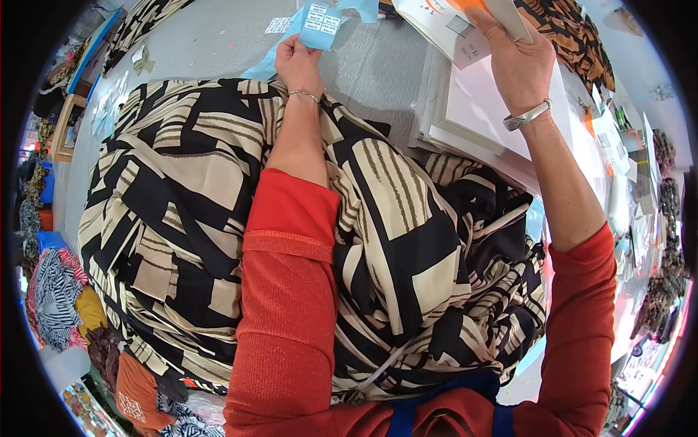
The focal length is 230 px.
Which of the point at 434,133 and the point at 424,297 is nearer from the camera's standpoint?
the point at 424,297

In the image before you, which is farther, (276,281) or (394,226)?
(394,226)

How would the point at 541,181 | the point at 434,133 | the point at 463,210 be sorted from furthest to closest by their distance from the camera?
the point at 463,210
the point at 434,133
the point at 541,181

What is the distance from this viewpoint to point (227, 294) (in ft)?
0.64

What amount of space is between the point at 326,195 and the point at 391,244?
84 mm

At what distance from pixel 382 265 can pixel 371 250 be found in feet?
0.06

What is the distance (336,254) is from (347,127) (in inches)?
6.41

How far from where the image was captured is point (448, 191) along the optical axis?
28.6cm

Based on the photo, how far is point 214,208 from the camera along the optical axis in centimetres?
19.4

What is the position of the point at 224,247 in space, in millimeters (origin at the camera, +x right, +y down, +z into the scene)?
(-135, 25, 199)

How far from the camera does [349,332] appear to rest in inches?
9.25

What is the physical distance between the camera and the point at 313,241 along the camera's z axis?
21.6cm

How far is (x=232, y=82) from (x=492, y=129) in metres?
0.36

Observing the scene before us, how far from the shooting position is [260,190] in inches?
8.62

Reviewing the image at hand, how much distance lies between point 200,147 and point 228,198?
0.09 m

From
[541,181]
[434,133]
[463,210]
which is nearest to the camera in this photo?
[541,181]

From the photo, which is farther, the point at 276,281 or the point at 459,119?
the point at 459,119

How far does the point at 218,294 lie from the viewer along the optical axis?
0.627ft

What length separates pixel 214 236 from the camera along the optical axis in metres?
0.19

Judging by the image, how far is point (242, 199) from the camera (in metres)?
0.22

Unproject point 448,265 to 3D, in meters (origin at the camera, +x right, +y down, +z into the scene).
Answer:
(0.087, 0.040, 0.199)

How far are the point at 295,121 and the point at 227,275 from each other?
0.19 metres

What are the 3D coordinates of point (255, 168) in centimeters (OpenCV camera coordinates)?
(-11.9, -6.3, 24.0)
